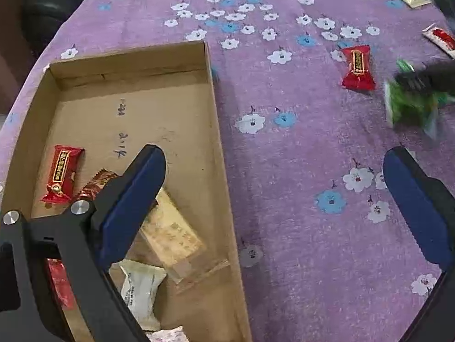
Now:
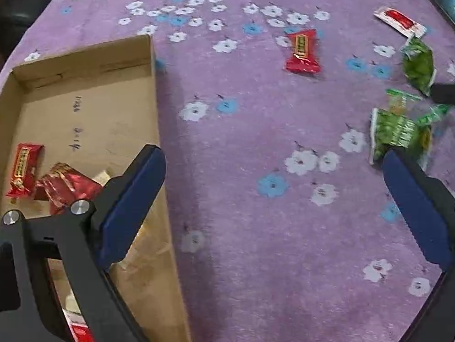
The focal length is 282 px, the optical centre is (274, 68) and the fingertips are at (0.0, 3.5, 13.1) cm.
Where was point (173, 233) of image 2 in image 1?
[237, 250]
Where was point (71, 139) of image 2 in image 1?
[116, 145]
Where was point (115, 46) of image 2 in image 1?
[166, 50]
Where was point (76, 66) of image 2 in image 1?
[120, 68]
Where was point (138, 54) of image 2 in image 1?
[187, 60]
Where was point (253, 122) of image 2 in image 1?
[311, 137]
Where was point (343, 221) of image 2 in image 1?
[396, 238]
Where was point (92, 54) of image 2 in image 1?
[139, 57]
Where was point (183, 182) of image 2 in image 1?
[239, 195]
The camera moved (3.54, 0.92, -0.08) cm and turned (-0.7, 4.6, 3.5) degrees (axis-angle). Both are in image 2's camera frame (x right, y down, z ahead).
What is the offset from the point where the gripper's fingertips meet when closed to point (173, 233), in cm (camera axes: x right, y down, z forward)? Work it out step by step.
In image 1: (237, 250)
Lens distortion: too large to triangulate
Depth ≈ 17.1 cm
Right of the camera ≈ -7.4 cm
Down from the camera ≈ 12.1 cm
From the fingertips = (right, down, depth) − fingertips = (-7.4, 12.1, 17.1) − (0.0, 3.5, 13.1) = (-7.4, 8.6, 4.0) cm
Between the fingers? no
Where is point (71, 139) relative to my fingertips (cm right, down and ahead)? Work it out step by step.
In image 1: (116, 145)
Lens distortion: too large to triangulate
Depth ≈ 21.4 cm
Right of the camera ≈ -19.6 cm
Down from the camera ≈ 6.9 cm
From the fingertips = (right, down, depth) − fingertips = (-19.6, 6.9, 21.4) − (0.0, 3.5, 13.1) = (-19.6, 3.4, 8.3) cm
Between the fingers? no
